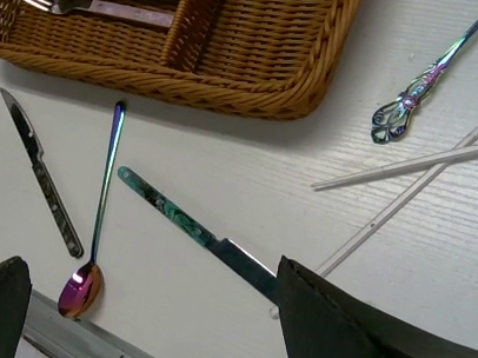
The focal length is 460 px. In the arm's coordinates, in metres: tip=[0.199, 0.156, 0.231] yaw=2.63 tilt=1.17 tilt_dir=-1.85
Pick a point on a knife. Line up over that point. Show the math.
Knife: pixel (34, 150)
Going straight down, the gripper lands at: (305, 297)
Offset right in the image: about -0.271 m
Offset up in the image: about 0.158 m
Image right, in the arm's axes = (cos(yaw), sin(yaw)) = (cos(2.63), sin(2.63)) = (-0.872, 0.490)
Image up, in the arm's axes = (-sin(yaw), cos(yaw)) = (-0.490, -0.872)
Move = offset right * image right + offset up * image up = -0.271 * (-0.872, 0.490) + 0.158 * (-0.490, -0.872) = (0.159, -0.271) m
New position = tip + move = (0.199, 0.156) + (0.159, -0.271) = (0.358, -0.115) m
Length of the move = sqrt(0.159^2 + (-0.271)^2) = 0.314 m
Lined up to begin with (within 0.02 m)? 0.314 >= 0.02, so no
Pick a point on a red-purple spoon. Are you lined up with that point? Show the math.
Red-purple spoon: pixel (81, 291)
Going straight down, the gripper lands at: (305, 297)
Offset right in the image: about -0.190 m
Offset up in the image: about 0.007 m
Image right, in the arm's axes = (cos(yaw), sin(yaw)) = (cos(2.63), sin(2.63)) = (-0.872, 0.490)
Image up, in the arm's axes = (-sin(yaw), cos(yaw)) = (-0.490, -0.872)
Move = offset right * image right + offset up * image up = -0.190 * (-0.872, 0.490) + 0.007 * (-0.490, -0.872) = (0.162, -0.099) m
New position = tip + move = (0.199, 0.156) + (0.162, -0.099) = (0.361, 0.057) m
Length of the move = sqrt(0.162^2 + (-0.099)^2) = 0.190 m
Lined up (within 0.02 m)? 0.190 >= 0.02, so no
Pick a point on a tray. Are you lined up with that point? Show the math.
Tray: pixel (264, 8)
Going straight down, the gripper lands at: (305, 297)
Offset right in the image: about -0.017 m
Offset up in the image: about 0.238 m
Image right, in the arm's axes = (cos(yaw), sin(yaw)) = (cos(2.63), sin(2.63)) = (-0.872, 0.490)
Image up, in the arm's axes = (-sin(yaw), cos(yaw)) = (-0.490, -0.872)
Move = offset right * image right + offset up * image up = -0.017 * (-0.872, 0.490) + 0.238 * (-0.490, -0.872) = (-0.102, -0.216) m
New position = tip + move = (0.199, 0.156) + (-0.102, -0.216) = (0.097, -0.060) m
Length of the move = sqrt((-0.102)^2 + (-0.216)^2) = 0.239 m
Lined up (within 0.02 m)? 0.239 >= 0.02, so no
